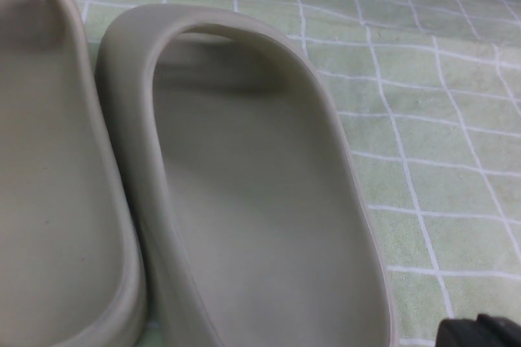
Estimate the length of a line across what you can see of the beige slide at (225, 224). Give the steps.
Physical size ≈ 9.3 cm
Endpoints: (144, 246), (357, 190)
Size in pixels = √((357 - 144)² + (246 - 190)²) = 220 px
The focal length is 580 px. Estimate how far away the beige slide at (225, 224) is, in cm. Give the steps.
Depth = focal length · physical size / size in pixels = 580 · 9.3 / 220 = 24.5 cm
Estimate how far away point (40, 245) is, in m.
0.23
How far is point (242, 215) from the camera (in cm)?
26.3
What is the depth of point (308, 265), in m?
0.25
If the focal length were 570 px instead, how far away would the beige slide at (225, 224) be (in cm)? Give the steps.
Depth = focal length · physical size / size in pixels = 570 · 9.3 / 220 = 24.1 cm
